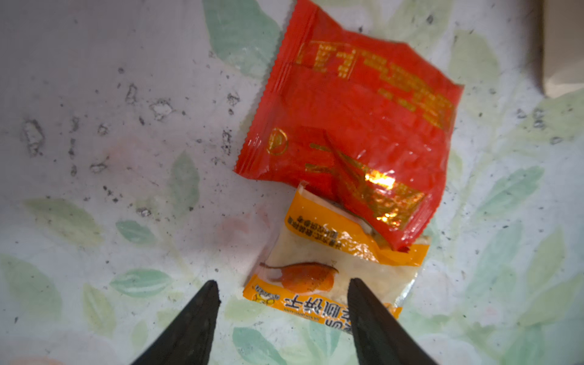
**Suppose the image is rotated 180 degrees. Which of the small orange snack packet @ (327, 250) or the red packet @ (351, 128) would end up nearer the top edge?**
The small orange snack packet

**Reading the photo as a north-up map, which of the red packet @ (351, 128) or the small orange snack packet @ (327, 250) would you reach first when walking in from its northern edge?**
The red packet

